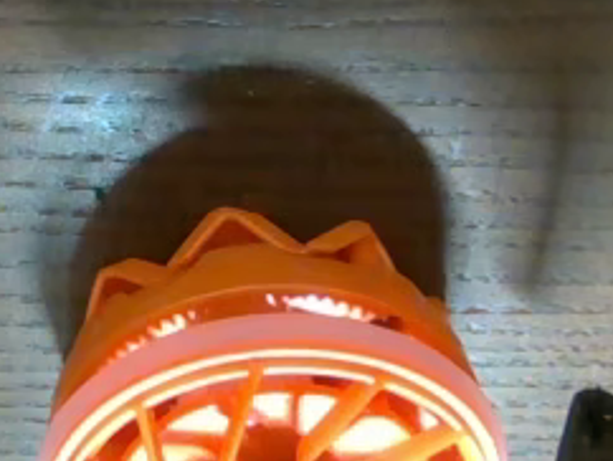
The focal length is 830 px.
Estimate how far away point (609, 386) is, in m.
0.112
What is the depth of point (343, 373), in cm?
7.5
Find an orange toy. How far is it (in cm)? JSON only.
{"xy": [272, 459], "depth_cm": 8.1}
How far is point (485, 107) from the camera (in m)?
0.090
